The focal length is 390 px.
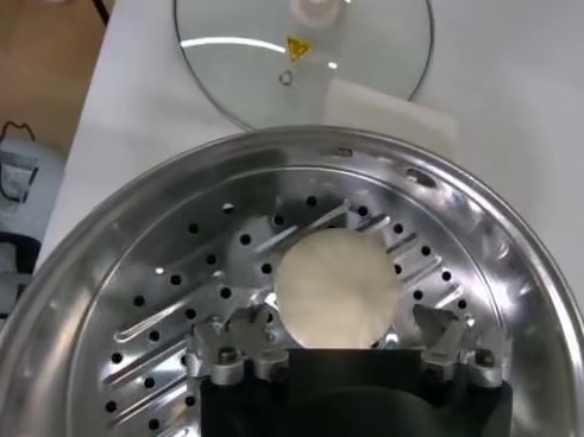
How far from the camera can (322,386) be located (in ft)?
0.465

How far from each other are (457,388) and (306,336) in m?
0.094

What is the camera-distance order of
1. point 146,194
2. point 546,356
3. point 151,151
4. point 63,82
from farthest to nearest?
point 63,82 → point 151,151 → point 546,356 → point 146,194

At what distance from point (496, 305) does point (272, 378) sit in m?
0.171

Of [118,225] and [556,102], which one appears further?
[556,102]

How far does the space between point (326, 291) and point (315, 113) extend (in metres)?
0.262

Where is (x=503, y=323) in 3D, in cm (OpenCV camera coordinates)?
(14.1, 7.0, 24.8)

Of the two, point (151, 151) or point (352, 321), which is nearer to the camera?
point (352, 321)

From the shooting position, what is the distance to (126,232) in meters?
0.221

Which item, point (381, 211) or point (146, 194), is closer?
point (146, 194)

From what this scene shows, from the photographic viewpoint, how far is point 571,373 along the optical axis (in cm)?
19.2

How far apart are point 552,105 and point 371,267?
39.1cm

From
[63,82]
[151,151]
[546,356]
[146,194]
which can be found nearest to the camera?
[146,194]

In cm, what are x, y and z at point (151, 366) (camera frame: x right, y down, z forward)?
(-8.6, 9.1, 24.6)

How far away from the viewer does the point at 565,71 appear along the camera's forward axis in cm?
45.2

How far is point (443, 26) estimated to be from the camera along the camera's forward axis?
1.463 ft

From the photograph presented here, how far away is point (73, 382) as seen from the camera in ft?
0.756

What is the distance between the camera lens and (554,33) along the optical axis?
457 mm

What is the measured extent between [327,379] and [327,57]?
374mm

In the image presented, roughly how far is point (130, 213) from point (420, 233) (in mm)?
183

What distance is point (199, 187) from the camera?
0.782 ft

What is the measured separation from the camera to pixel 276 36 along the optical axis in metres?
0.431

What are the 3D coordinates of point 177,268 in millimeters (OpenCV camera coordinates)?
(-71, 32, 252)
